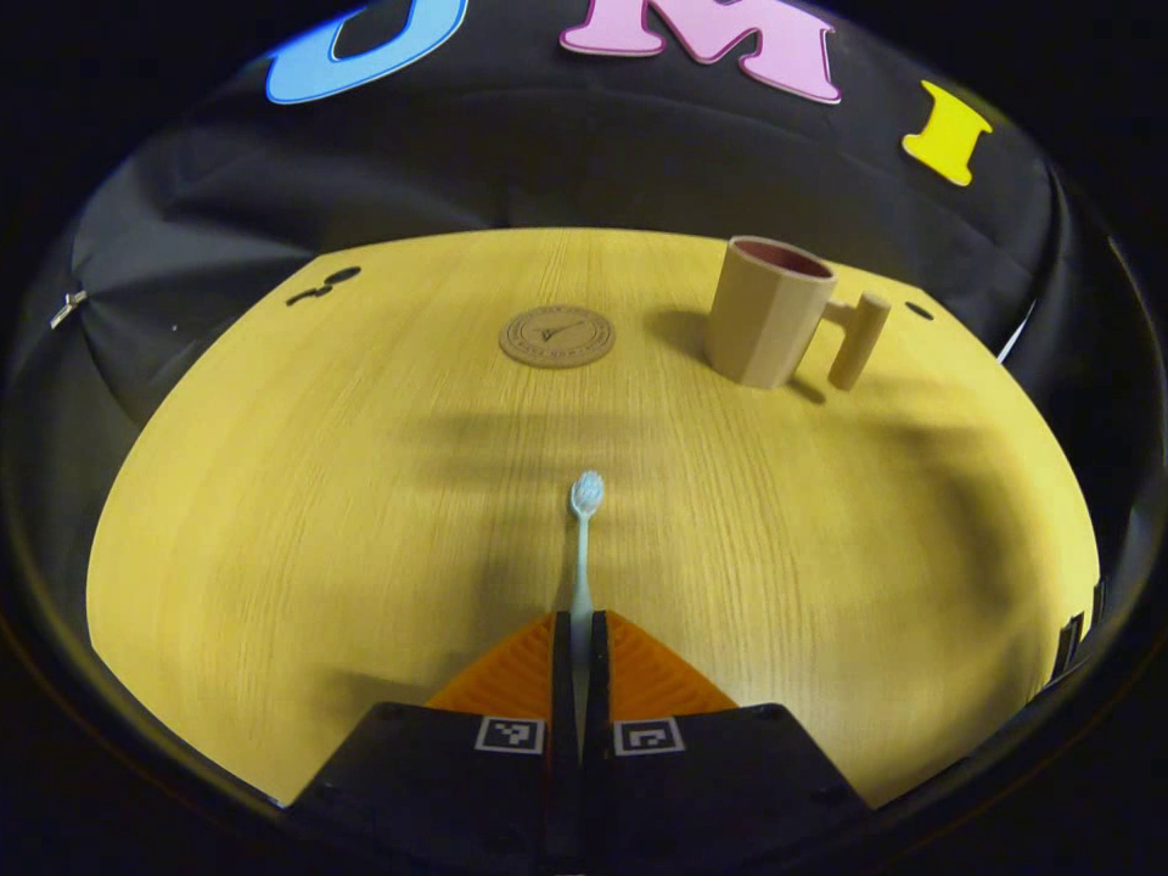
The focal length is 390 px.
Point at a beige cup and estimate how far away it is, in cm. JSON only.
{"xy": [773, 302], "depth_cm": 20.8}
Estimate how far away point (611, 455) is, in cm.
22.3
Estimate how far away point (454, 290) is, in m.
0.36
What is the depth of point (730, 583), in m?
0.17
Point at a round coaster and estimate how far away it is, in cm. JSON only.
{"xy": [556, 336], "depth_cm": 30.1}
